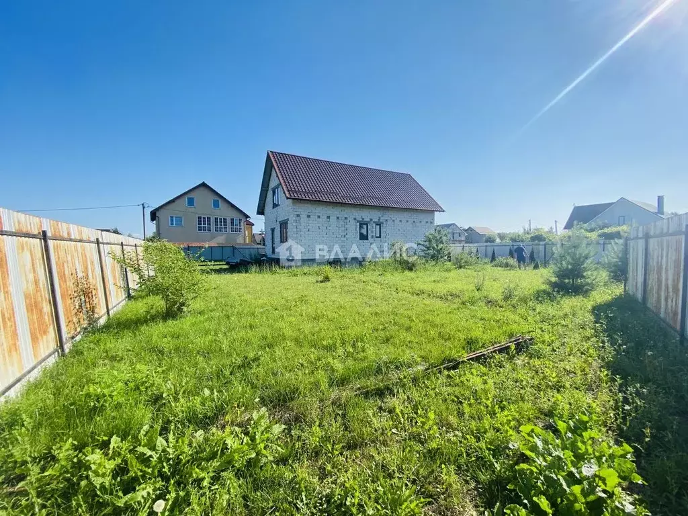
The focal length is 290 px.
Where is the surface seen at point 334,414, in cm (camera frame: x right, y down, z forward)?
(-9, 144, 266)

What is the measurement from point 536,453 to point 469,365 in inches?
71.4

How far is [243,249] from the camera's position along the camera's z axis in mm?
29984

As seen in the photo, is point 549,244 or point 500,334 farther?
point 549,244

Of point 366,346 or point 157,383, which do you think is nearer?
point 157,383

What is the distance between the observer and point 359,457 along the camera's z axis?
215cm

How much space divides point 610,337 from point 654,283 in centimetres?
197

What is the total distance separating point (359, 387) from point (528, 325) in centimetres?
362

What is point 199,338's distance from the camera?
4359 mm

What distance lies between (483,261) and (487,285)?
32.4 feet

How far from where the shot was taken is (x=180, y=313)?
5.77 meters

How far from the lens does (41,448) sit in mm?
2018

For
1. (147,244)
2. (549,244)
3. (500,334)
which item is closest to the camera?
(500,334)

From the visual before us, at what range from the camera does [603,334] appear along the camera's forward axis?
4.48 meters

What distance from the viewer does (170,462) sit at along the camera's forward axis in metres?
1.95

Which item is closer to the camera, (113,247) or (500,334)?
(500,334)

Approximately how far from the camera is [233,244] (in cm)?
3322

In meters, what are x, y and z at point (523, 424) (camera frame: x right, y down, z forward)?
(1.50, 1.40, 2.43)

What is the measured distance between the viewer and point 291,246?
16969 millimetres

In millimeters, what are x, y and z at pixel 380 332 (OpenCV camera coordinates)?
(595, 1216, 4688)

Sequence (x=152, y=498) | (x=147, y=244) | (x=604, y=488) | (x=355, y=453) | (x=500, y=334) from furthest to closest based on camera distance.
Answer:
(x=147, y=244), (x=500, y=334), (x=355, y=453), (x=152, y=498), (x=604, y=488)

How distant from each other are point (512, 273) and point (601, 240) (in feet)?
28.0

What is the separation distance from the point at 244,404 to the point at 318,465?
998mm
